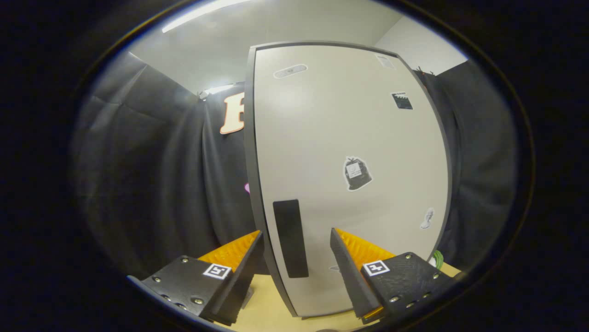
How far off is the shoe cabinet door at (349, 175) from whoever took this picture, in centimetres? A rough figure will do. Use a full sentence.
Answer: The shoe cabinet door at (349, 175) is at a depth of 19 centimetres.
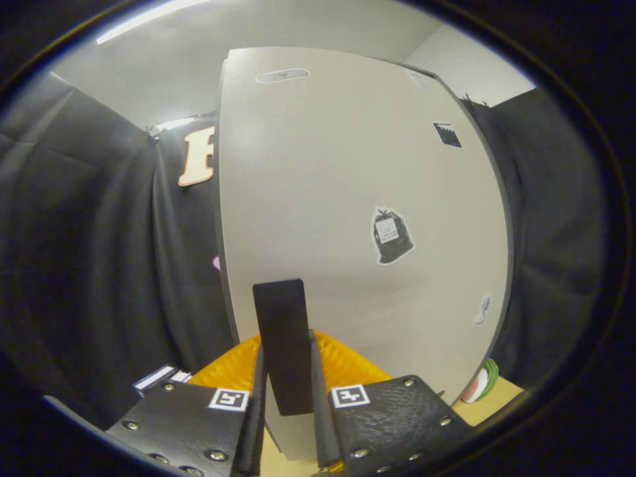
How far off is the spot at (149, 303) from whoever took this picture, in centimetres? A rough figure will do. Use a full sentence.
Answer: The spot at (149, 303) is at a depth of 68 centimetres.
